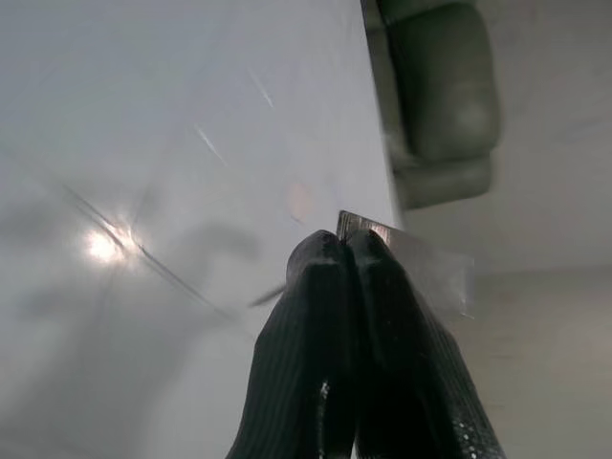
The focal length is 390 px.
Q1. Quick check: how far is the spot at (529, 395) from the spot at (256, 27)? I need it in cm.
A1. Approximately 91.1 cm.

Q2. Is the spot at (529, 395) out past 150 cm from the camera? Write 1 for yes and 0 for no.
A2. 0

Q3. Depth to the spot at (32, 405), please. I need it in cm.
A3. Approximately 17.2 cm.

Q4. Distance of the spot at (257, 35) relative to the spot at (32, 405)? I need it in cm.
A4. Approximately 34.3 cm.

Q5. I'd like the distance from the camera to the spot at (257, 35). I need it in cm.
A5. Approximately 37.8 cm.

